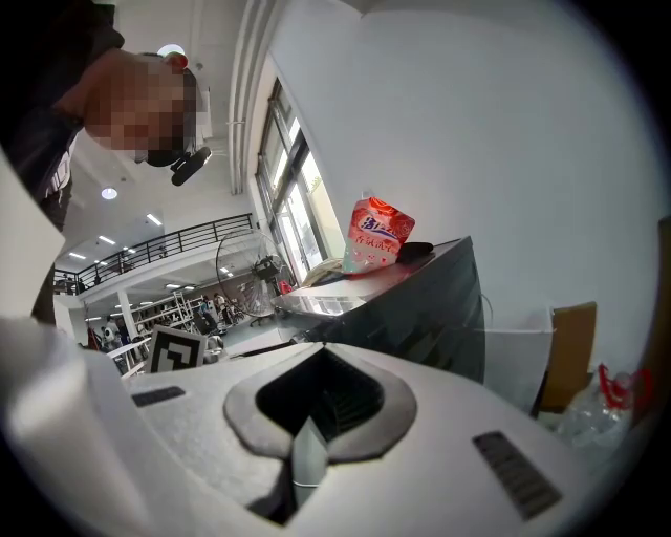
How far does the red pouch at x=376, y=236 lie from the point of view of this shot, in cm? 43.3 centimeters.
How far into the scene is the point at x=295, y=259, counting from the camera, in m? 3.606 meters.
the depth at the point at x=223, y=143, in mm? 3389 millimeters.
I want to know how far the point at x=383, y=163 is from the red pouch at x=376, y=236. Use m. 0.635 meters.
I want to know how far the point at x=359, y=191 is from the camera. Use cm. 100.6 centimeters.
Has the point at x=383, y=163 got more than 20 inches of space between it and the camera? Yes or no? Yes.
